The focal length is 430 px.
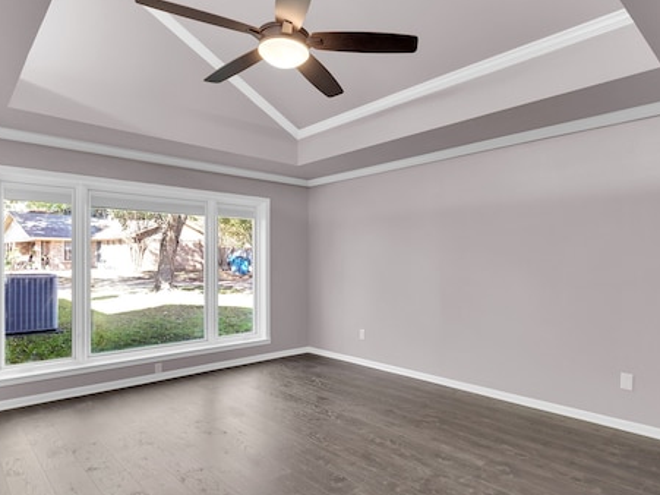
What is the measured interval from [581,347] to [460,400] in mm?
1177

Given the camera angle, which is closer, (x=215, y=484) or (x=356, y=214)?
(x=215, y=484)

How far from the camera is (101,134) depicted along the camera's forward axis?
4.02 m

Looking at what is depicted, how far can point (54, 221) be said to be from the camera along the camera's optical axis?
431 cm

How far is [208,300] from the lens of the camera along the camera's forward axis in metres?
5.30

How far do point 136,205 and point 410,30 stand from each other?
330cm

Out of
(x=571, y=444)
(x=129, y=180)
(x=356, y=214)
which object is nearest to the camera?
(x=571, y=444)

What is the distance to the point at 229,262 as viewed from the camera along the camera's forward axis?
5536mm

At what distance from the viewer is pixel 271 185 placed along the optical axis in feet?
19.0

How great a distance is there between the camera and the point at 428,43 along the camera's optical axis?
3.25 metres

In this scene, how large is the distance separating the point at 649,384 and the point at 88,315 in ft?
16.4

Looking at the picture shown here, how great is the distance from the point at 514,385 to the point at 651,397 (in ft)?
3.57

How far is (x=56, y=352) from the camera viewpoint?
430cm

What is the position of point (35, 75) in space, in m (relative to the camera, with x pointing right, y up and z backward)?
(-2.25, 1.32, -3.47)

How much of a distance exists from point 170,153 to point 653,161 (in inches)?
173

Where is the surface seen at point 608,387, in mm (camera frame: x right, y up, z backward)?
(2234, -1122, -3323)

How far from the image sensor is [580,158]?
11.7ft

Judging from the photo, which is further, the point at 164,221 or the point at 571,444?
the point at 164,221

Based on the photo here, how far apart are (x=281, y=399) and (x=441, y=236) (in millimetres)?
2325

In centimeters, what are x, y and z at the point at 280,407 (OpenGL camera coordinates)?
(-43, -143, -384)

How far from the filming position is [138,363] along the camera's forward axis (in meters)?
4.65

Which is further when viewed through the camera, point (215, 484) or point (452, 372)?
point (452, 372)

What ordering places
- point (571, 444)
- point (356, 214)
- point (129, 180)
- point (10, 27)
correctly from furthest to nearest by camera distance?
point (356, 214)
point (129, 180)
point (571, 444)
point (10, 27)
